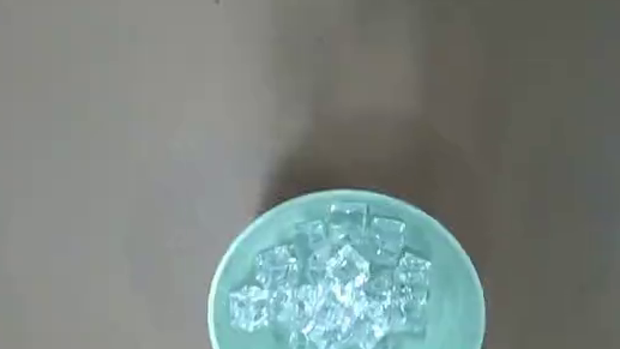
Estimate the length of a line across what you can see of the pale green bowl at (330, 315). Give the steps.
True span ≈ 13.6 cm
Endpoints: (208, 315), (485, 315)
Span in pixels = 485 - 208 = 277 px
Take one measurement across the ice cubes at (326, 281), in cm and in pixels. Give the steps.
True span ≈ 8.7 cm
Endpoints: (282, 243), (398, 343)
Span in pixels = √((398 - 282)² + (343 - 243)²) = 153 px
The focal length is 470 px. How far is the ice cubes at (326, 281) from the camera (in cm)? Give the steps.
Distance = focal length × true span / span in pixels = 470 × 8.7 / 153 = 26.7 cm
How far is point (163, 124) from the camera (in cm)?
25.2
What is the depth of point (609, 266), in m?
0.274
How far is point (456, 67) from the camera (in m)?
0.245
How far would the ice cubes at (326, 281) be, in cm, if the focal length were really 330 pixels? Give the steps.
Distance = focal length × true span / span in pixels = 330 × 8.7 / 153 = 18.8 cm
